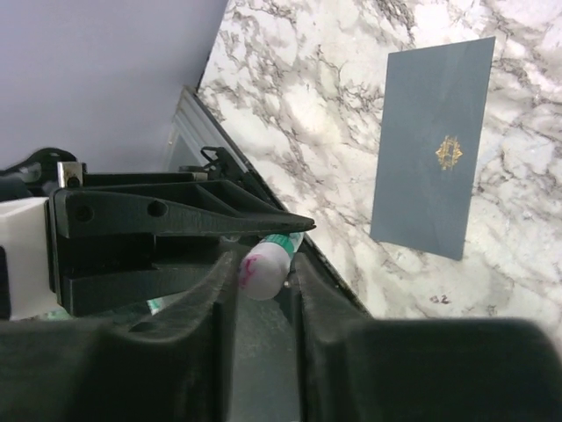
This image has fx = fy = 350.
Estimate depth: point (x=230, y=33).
About 61.3 cm
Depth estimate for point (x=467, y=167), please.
About 34.9 cm
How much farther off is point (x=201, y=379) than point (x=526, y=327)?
About 4.6 cm
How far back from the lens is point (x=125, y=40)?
About 60.8 cm
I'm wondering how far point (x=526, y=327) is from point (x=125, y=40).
About 72.6 cm
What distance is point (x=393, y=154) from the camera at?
About 40.5 cm
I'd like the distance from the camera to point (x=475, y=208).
About 34.7 cm
